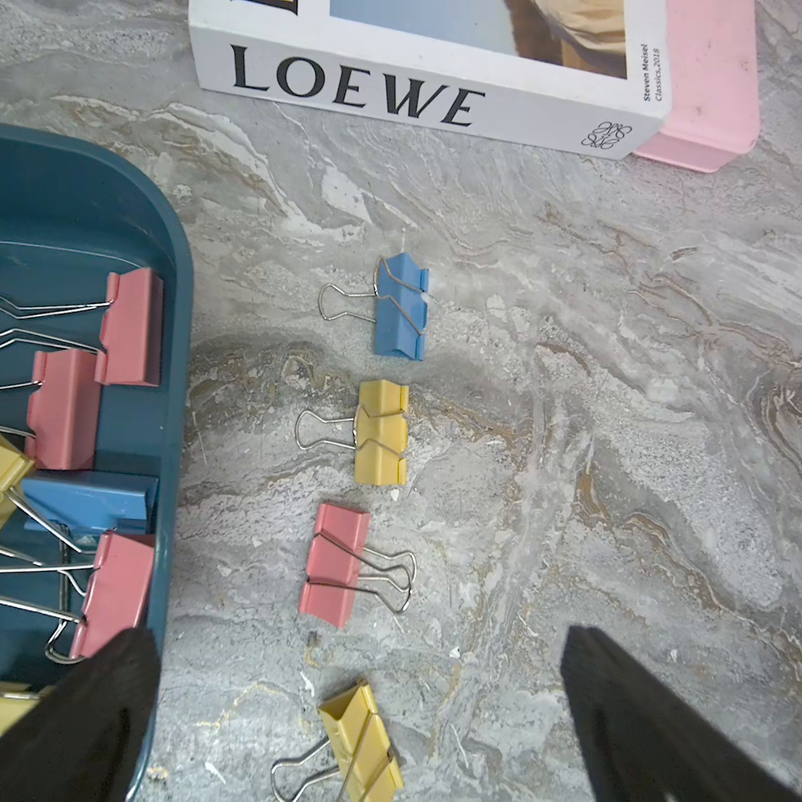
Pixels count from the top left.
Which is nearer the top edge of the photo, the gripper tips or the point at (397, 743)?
The gripper tips are closer to the top edge than the point at (397, 743).
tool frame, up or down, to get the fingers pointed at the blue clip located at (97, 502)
For pointing at the blue clip located at (97, 502), the required vertical shift in the gripper's frame is down.
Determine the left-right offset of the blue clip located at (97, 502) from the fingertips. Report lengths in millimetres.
For the blue clip located at (97, 502): 119mm to the left.
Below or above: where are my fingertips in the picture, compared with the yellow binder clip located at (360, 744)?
The fingertips appear above the yellow binder clip located at (360, 744) in the picture.
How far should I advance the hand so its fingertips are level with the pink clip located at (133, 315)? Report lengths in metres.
0.141m forward.
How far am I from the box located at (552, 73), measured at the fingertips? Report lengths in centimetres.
approx 29.0cm
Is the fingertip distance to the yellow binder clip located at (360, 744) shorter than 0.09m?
no
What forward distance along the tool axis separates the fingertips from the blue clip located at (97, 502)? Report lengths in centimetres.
9.4cm from the fingertips.
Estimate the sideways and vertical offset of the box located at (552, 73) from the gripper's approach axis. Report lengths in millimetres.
To center the box located at (552, 73) on the tool axis, the gripper moves 104mm to the right and 127mm up.
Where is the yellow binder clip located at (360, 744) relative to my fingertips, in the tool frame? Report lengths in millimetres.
In the end effector's own frame, reaching the yellow binder clip located at (360, 744) takes a move of 3mm to the left, 147mm down and 59mm forward.
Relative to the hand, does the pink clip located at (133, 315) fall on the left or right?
Going by the photo, left.
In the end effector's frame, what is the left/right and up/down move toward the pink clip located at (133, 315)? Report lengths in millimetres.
The in-plane displacement from the gripper axis to the pink clip located at (133, 315) amounts to 110mm to the left and 25mm up.
